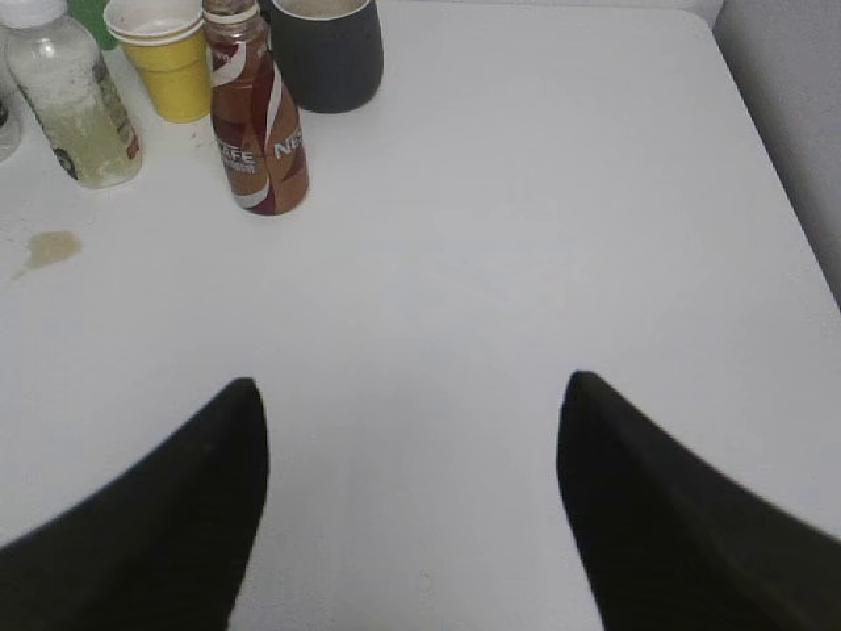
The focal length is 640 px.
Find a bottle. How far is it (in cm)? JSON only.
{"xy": [59, 71], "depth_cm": 40.2}
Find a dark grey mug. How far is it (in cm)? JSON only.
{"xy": [325, 40], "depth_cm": 47.6}
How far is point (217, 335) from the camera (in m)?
0.399
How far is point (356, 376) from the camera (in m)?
0.383
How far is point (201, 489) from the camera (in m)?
0.088
